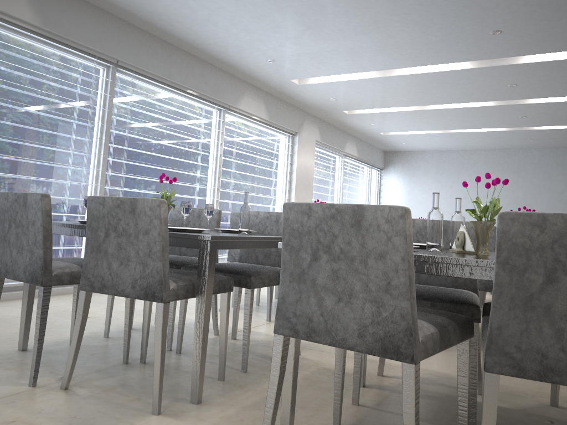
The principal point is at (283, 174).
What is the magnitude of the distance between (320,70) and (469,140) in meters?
4.89

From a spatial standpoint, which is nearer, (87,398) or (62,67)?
(87,398)

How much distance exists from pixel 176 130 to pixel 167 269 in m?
3.83

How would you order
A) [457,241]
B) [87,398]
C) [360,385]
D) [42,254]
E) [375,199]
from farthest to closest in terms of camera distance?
1. [375,199]
2. [360,385]
3. [42,254]
4. [87,398]
5. [457,241]

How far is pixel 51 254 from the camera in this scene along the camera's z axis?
2019mm

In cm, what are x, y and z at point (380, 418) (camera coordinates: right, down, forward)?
(36, 91, 182)

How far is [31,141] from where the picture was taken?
3977 mm

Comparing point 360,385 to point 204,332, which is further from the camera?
point 360,385

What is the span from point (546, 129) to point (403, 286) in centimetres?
802

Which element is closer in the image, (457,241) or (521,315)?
(521,315)

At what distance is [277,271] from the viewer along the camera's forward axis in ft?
8.27

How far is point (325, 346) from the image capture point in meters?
2.86

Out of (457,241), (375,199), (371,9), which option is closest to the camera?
(457,241)

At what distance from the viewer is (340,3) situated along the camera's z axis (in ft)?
13.0

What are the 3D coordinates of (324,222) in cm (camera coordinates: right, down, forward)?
(11, 13, 132)

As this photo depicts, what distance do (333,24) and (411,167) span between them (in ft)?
23.5

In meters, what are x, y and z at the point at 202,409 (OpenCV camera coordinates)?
(-0.30, 0.87, 1.80)

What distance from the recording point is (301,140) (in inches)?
304

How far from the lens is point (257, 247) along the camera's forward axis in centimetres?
220

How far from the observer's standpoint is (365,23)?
171 inches

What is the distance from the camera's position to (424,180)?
1084cm

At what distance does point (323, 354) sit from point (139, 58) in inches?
133

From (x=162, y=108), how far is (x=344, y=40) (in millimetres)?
2055
